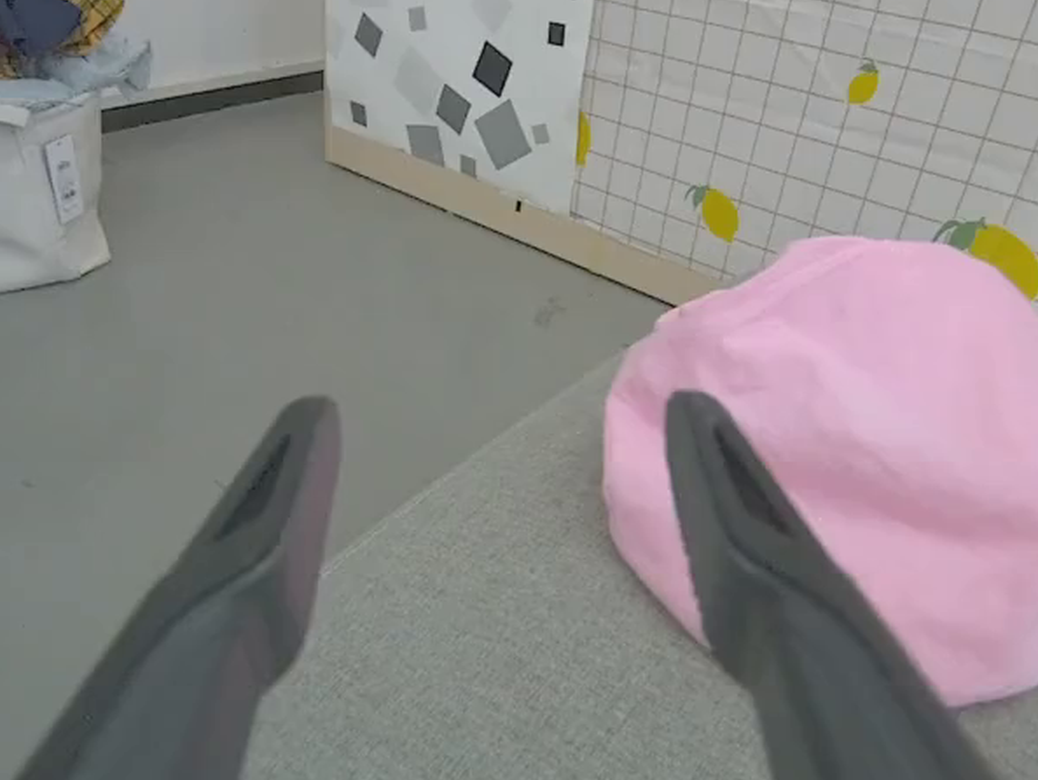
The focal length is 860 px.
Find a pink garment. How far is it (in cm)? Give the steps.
Pixel: (949, 459)
Opposite edges: (722, 290), (1020, 692)
Apparent size = √((1020 − 722)² + (692 − 290)²) = 500 px
Actual size ≈ 16.2 cm
Depth = focal length × actual size / apparent size = 860 × 16.2 / 500 = 27.9 cm
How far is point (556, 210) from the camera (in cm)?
132.0
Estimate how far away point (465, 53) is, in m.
1.313
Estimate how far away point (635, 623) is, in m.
0.290
